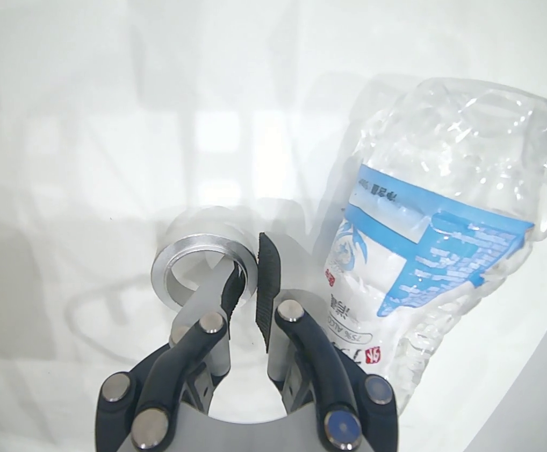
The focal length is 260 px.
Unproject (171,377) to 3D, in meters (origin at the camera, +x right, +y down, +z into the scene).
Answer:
(-0.026, 0.040, 0.064)

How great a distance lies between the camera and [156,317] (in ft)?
0.505

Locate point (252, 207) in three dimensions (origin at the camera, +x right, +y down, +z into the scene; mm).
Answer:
(-11, -7, 132)

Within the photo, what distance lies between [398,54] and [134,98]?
114 mm

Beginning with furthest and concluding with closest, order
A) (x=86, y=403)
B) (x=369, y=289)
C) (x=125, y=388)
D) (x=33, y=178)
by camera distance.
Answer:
(x=86, y=403), (x=33, y=178), (x=369, y=289), (x=125, y=388)

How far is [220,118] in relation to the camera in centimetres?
11.6

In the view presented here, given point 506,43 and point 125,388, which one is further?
point 506,43

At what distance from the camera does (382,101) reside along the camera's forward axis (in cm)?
11.7

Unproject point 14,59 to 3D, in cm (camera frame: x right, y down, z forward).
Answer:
(-11.2, -7.3, 10.3)

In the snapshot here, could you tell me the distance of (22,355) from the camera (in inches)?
6.36

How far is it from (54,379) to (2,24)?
8.49 inches

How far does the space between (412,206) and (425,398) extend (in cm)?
18.5

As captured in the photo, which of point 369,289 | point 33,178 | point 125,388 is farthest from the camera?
point 33,178

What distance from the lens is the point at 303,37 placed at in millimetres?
107

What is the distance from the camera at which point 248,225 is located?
135 mm

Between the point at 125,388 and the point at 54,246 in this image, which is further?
the point at 54,246

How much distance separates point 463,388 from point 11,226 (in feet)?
1.026

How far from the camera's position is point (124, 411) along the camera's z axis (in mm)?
60

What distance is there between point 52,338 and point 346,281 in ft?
0.621

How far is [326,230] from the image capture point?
13.8 centimetres

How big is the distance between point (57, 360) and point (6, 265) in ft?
0.248

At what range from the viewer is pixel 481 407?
196 millimetres

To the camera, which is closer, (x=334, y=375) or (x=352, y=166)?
(x=334, y=375)
